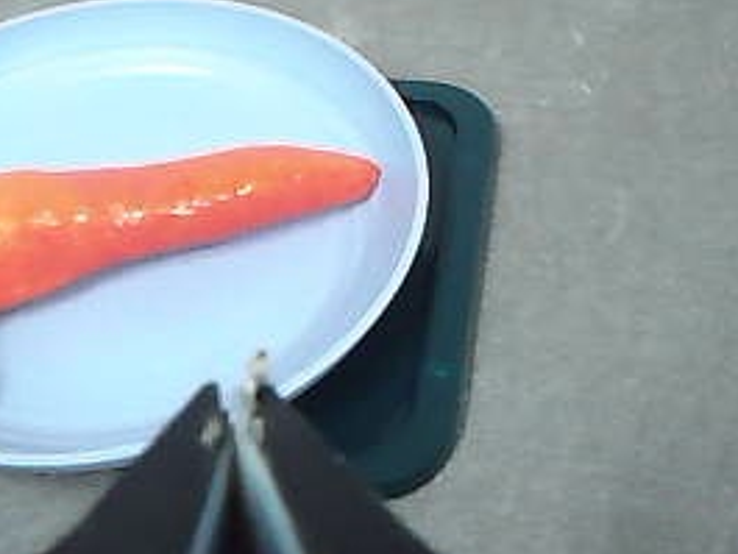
Prompt: Camera distance of the carrot @ (x=135, y=221) in m? Format: JSON
Response: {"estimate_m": 0.360}

Prompt: What's the depth to the blue plate @ (x=132, y=82) in m? Format: JSON
Response: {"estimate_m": 0.429}

Prompt: Q: distance between the spot at pixel (x=62, y=34) and the carrot @ (x=135, y=221) in m? Format: JSON
Response: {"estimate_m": 0.106}

Prompt: Now determine: the spot at pixel (x=630, y=360) or the spot at pixel (x=76, y=96), which is farther from the camera? Format: JSON
Response: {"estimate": "spot at pixel (x=76, y=96)"}

Prompt: Which object, the spot at pixel (x=302, y=165) or the spot at pixel (x=352, y=535), has more distance to the camera? Format: JSON
Response: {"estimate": "spot at pixel (x=302, y=165)"}

Prompt: Between the blue plate @ (x=132, y=82) and the spot at pixel (x=232, y=182), how far is it in m? Format: JSON
Response: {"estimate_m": 0.083}

Prompt: Next, the distance between the spot at pixel (x=352, y=535) and the spot at pixel (x=302, y=165). Give it in m. Format: JSON
Response: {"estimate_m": 0.286}

Prompt: Report the depth value at the spot at pixel (x=485, y=190). Give it in m. Format: JSON
Response: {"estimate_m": 0.405}

